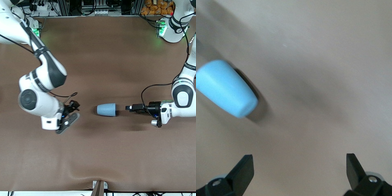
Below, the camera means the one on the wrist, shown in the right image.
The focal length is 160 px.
- the cup at (223,87) alignment move from the gripper's centerline: Left: 5.7 in; up: 2.5 in.
- approach-axis distance from the jaw tips to the cup at (223,87): 5.1 in.
